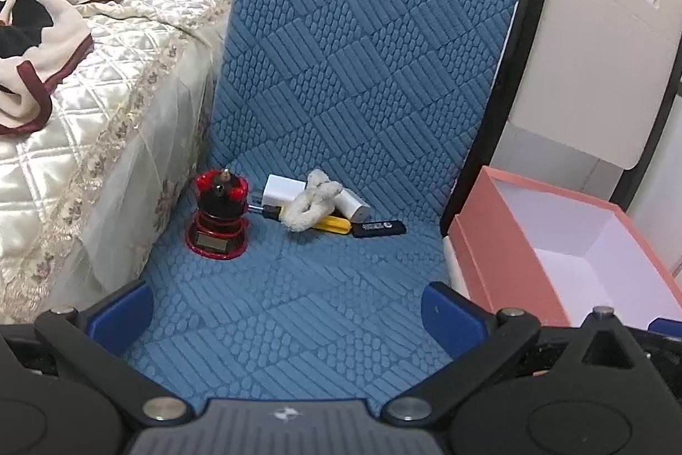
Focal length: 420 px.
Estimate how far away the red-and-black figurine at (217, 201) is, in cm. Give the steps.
Physical size: about 10.5 cm
Edge pixels: (215, 258), (219, 170)
Apparent size = sqrt((219 - 215)^2 + (258 - 170)^2) = 88 px
Distance from the camera = focal length * physical size / apparent size = 420 * 10.5 / 88 = 50.1 cm
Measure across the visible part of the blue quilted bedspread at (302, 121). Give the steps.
Physical size: about 37.0 cm
Edge pixels: (214, 104), (465, 153)
Apparent size = sqrt((465 - 214)^2 + (153 - 104)^2) = 256 px
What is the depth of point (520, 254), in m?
0.39
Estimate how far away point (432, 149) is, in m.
0.57
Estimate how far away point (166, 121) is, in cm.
47.3
